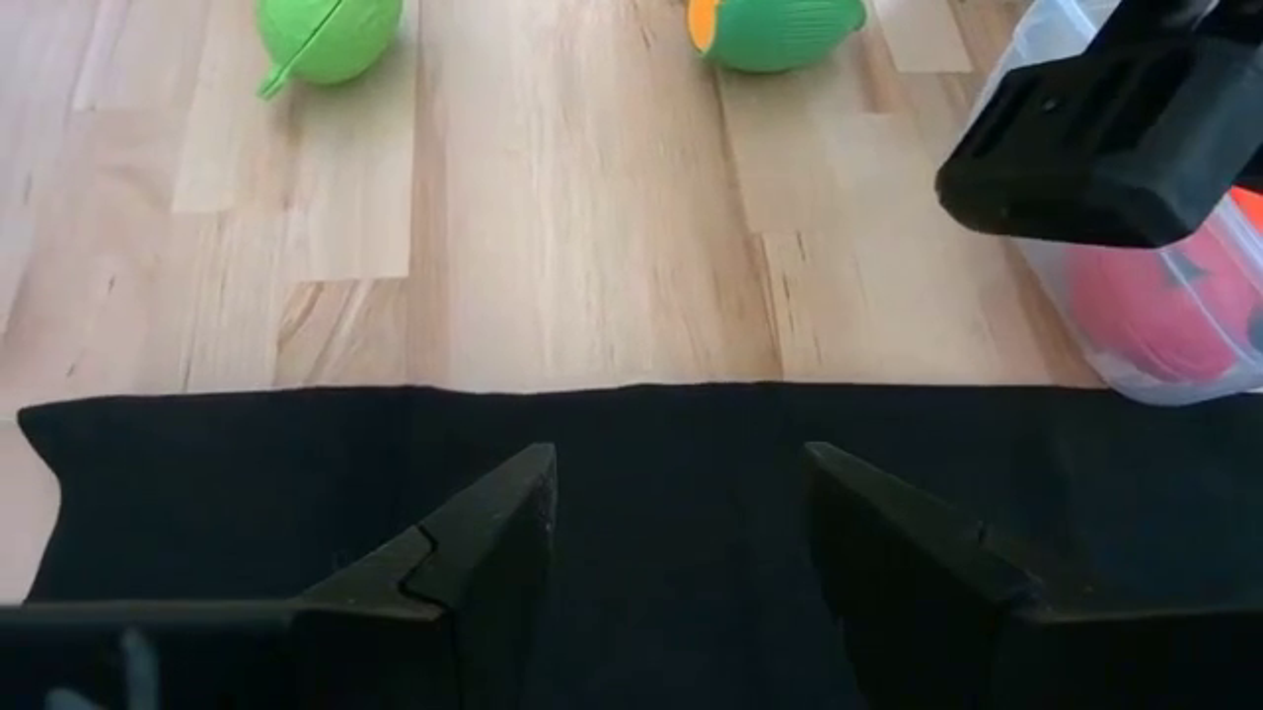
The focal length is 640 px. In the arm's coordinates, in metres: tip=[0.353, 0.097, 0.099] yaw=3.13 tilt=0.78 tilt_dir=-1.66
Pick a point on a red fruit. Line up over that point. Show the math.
Red fruit: pixel (1155, 298)
Where the gripper would land: (637, 550)
Offset right in the image ~ 0.178 m
Offset up in the image ~ 0.081 m
Image right, in the arm's axes = (cos(yaw), sin(yaw)) = (cos(3.13), sin(3.13)) = (-1.000, 0.012)
Image up, in the arm's axes = (-sin(yaw), cos(yaw)) = (-0.012, -1.000)
Move = offset right * image right + offset up * image up = 0.178 * (-1.000, 0.012) + 0.081 * (-0.012, -1.000) = (-0.179, -0.079) m
Target = tip + move = (0.353, 0.097) + (-0.179, -0.079) = (0.174, 0.018) m
Distance to move = sqrt((-0.179)**2 + (-0.079)**2) = 0.196 m
Lined up before moving (within 0.02 m)? 0.196 >= 0.02, so no
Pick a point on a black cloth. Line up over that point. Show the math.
Black cloth: pixel (233, 492)
Where the gripper would land: (637, 550)
Offset right in the image ~ -0.122 m
Offset up in the image ~ 0.014 m
Image right, in the arm's axes = (cos(yaw), sin(yaw)) = (cos(3.13), sin(3.13)) = (-1.000, 0.012)
Image up, in the arm's axes = (-sin(yaw), cos(yaw)) = (-0.012, -1.000)
Move = offset right * image right + offset up * image up = -0.122 * (-1.000, 0.012) + 0.014 * (-0.012, -1.000) = (0.122, -0.015) m
Target = tip + move = (0.353, 0.097) + (0.122, -0.015) = (0.475, 0.082) m
Distance to move = sqrt(0.122**2 + (-0.015)**2) = 0.123 m
Lined up before moving (within 0.02 m)? 0.123 >= 0.02, so no
